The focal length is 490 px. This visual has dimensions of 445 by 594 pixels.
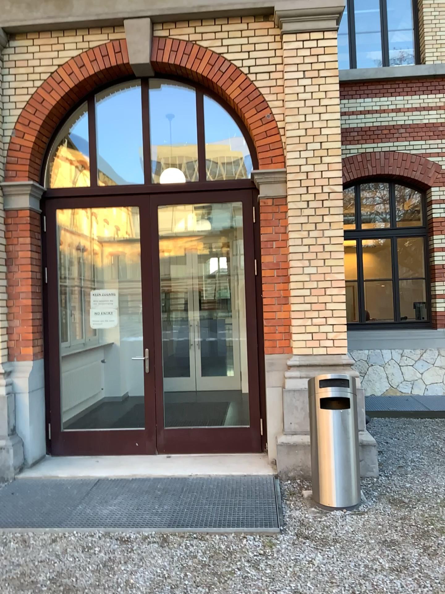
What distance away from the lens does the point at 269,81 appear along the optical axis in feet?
16.0

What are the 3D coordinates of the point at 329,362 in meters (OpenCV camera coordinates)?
(1.00, 0.66, 4.59)

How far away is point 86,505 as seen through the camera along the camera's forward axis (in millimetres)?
3895

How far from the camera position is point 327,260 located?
15.4 ft

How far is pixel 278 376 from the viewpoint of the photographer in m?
4.72

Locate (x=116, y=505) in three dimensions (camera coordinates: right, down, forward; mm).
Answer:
(-830, 1689, 3885)

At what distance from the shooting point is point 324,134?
473 centimetres

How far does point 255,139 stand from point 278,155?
315mm

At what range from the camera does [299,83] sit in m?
4.75

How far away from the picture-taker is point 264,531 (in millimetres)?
3451

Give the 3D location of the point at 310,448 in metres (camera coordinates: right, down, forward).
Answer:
(0.81, 1.43, 4.52)

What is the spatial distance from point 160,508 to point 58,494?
935 mm

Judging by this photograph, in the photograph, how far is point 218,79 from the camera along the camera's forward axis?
4938mm

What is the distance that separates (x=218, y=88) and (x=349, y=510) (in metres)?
4.03

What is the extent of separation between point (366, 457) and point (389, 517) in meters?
1.02

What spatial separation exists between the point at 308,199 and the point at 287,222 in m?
0.29

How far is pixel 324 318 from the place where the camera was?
469 centimetres
